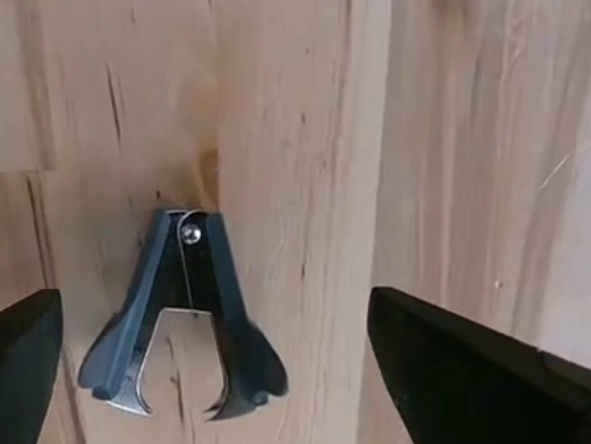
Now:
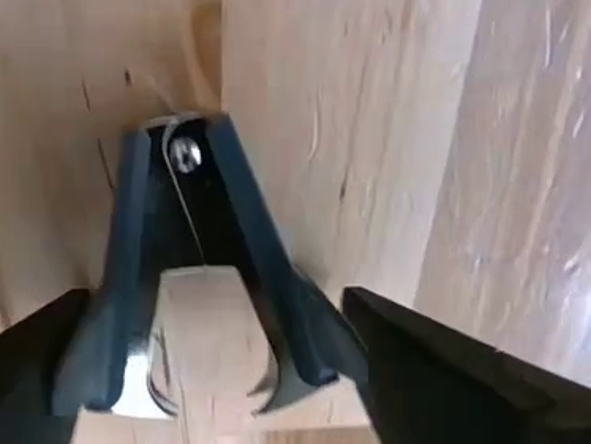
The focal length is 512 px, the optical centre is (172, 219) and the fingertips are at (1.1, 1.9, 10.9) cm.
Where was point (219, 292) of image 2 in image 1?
[203, 339]
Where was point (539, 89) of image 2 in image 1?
[427, 204]
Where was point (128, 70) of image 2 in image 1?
[159, 190]
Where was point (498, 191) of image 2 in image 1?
[413, 273]
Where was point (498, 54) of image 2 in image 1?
[396, 181]
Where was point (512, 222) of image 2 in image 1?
[426, 294]
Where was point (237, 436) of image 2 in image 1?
out of view
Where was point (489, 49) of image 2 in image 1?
[389, 178]
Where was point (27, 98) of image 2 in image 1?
[93, 207]
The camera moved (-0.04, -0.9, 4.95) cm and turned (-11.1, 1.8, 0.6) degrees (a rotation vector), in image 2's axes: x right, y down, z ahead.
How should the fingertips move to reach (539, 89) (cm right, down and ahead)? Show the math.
Same point in image 1: (427, 204)
Lens distortion: small
Corrected for the turn = (427, 204) rotated by (11.1, -1.8, -0.6) degrees = (413, 101)
Parallax in x = 413 - 539 = -126 px
Pixels from centre = 413 - 172 = 241 px
Depth = (focal length × move right - pixels from centre × move ahead) / parallax = (512 × (-0.04) - 241 × 4.95) / (-126) = (-20.48 - 1192.95) / (-126) = -1213.43 / (-126) = 9.6 cm
Right of the camera = (x - centre x) × depth / focal length = (539 - 172) × 9.6 / 512 = 6.9 cm
Down from the camera = (y - centre y) × depth / focal length = (89 - 219) × 9.6 / 512 = -2.4 cm
From the fingertips = (right, down, depth) - fingertips = (6.9, -2.4, 9.6) - (1.1, 1.9, 10.9) = (5.8, -4.3, -1.3) cm
Between the fingers? no
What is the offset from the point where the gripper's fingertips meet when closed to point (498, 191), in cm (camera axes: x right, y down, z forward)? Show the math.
Same point in image 1: (413, 273)
Lens distortion: small
Corrected for the turn = (413, 273) rotated by (11.1, -1.8, -0.6) degrees = (393, 171)
Parallax in x = 393 - 498 = -105 px
Pixels from centre = 393 - 172 = 221 px
Depth = (focal length × move right - pixels from centre × move ahead) / parallax = (512 × (-0.04) - 221 × 4.95) / (-105) = (-20.48 - 1093.95) / (-105) = -1114.43 / (-105) = 10.6 cm
Right of the camera = (x - centre x) × depth / focal length = (498 - 172) × 10.6 / 512 = 6.7 cm
Down from the camera = (y - centre y) × depth / focal length = (191 - 219) × 10.6 / 512 = -0.6 cm
From the fingertips = (right, down, depth) - fingertips = (6.7, -0.6, 10.6) - (1.1, 1.9, 10.9) = (5.6, -2.5, -0.3) cm
Between the fingers? no
